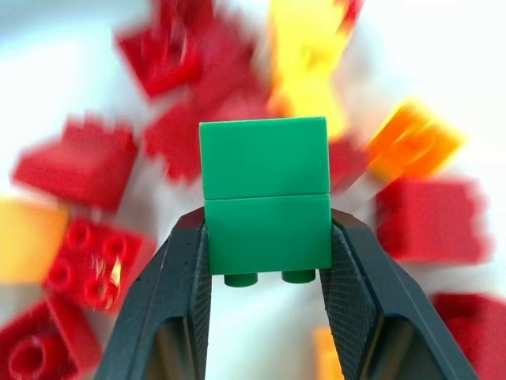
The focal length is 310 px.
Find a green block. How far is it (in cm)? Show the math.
Pixel: (271, 157)
Endpoints: (202, 161), (327, 155)
Span in pixels = sqrt((327 - 202)^2 + (161 - 155)^2) = 125 px
Real span ≈ 3.3 cm
Depth = focal length * real span / span in pixels = 310 * 3.3 / 125 = 8.2 cm
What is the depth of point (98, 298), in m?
0.109
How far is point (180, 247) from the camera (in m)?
0.073
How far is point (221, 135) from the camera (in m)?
0.083
